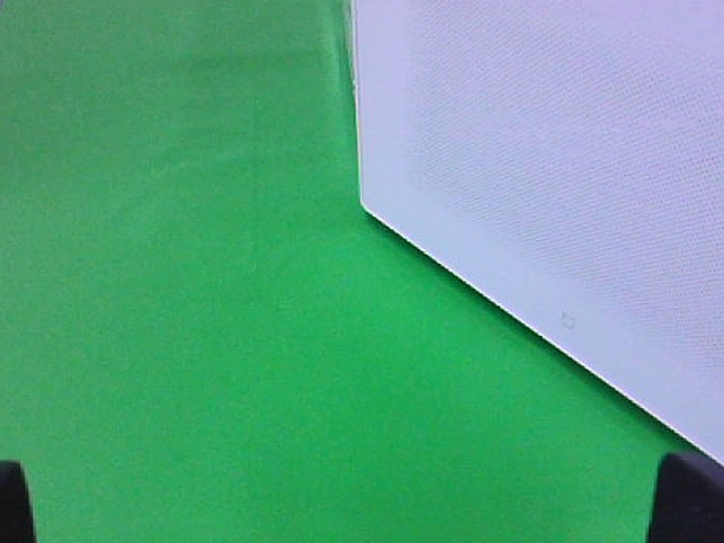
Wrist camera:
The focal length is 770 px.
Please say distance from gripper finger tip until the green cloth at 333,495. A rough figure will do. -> About 12 inches.
